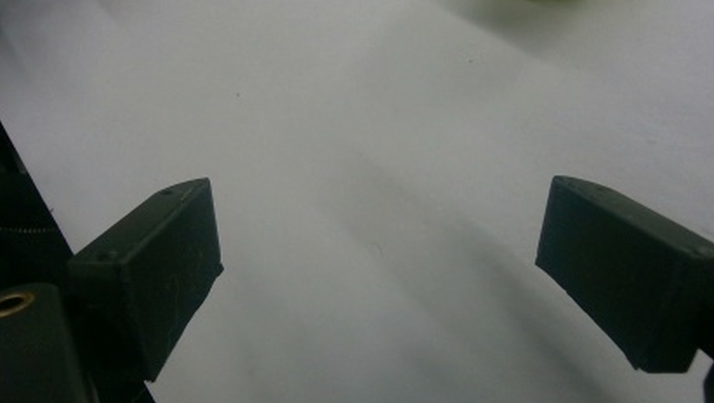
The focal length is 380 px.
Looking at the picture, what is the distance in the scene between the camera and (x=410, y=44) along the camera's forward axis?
172 millimetres

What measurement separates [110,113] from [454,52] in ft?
0.626

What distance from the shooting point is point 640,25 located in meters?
0.144

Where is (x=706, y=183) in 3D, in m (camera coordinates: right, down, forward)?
(0.109, -0.006, 0.119)

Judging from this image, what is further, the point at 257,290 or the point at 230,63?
the point at 230,63

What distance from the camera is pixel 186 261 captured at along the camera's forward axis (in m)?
0.080

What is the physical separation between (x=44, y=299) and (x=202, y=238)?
0.031m

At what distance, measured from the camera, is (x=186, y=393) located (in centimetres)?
13.9

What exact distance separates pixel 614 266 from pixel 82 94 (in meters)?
0.280

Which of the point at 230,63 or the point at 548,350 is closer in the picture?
the point at 548,350

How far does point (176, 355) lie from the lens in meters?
0.146

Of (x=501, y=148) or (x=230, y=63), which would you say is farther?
(x=230, y=63)

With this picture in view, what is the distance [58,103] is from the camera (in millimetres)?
233

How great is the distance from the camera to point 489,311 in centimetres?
12.2

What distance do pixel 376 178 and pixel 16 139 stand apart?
237mm

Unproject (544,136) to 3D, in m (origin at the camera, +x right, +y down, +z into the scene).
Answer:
(0.069, -0.024, 0.139)

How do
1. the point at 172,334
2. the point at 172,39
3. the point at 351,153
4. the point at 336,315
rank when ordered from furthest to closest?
1. the point at 172,39
2. the point at 351,153
3. the point at 336,315
4. the point at 172,334

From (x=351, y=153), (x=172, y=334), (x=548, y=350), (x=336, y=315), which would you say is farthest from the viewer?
(x=351, y=153)

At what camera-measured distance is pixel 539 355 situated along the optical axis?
4.48 inches

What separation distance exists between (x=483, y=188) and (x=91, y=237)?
0.603 feet

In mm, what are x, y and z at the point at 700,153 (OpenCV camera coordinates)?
(111, -15, 122)

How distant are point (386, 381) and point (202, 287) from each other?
7.0 centimetres

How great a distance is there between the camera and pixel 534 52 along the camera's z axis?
0.153 metres
